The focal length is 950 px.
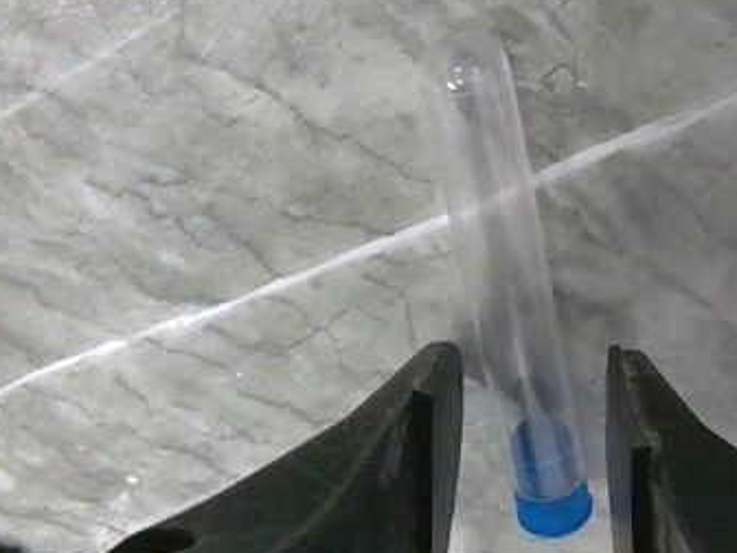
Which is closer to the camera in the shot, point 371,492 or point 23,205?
point 371,492

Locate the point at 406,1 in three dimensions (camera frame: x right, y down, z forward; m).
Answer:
(0.005, -0.037, 0.127)

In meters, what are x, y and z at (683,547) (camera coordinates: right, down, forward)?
(0.023, 0.020, 0.066)

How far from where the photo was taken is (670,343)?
0.15 m

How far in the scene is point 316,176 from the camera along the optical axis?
5.64 inches

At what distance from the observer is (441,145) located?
0.14m

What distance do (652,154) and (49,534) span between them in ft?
0.43

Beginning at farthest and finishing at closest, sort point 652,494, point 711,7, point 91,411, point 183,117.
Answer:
point 91,411, point 183,117, point 711,7, point 652,494

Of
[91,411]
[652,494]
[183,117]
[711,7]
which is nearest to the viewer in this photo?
[652,494]

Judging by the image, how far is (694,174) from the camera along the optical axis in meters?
0.13

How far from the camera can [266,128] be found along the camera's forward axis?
141 millimetres

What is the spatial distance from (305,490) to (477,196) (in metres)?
0.06

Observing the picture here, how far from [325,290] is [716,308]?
0.202ft

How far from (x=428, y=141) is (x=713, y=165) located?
41 mm

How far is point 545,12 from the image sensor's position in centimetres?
12.4

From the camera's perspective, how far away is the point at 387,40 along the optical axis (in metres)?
0.13

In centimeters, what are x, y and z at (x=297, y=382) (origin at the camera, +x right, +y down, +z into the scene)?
(-1.1, 1.8, 16.4)

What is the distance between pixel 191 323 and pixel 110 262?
1.5 centimetres

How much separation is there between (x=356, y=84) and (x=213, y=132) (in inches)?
0.88

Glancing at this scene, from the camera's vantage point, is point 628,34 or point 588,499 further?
point 588,499

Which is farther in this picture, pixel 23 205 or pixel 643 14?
pixel 23 205

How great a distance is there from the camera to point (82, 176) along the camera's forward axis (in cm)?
15.0

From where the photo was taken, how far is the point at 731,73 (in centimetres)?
12.3
